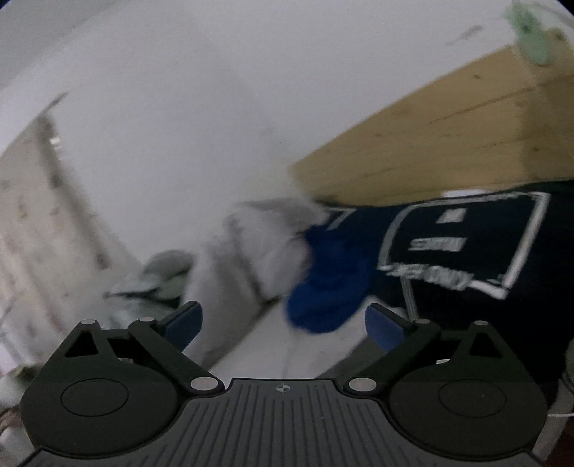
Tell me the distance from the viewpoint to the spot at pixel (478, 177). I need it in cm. 49.2 centimeters
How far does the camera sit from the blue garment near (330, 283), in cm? 77.9 centimeters
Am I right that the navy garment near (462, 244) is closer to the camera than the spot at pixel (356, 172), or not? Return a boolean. true
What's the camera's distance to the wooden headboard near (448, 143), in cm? 51.6 centimeters
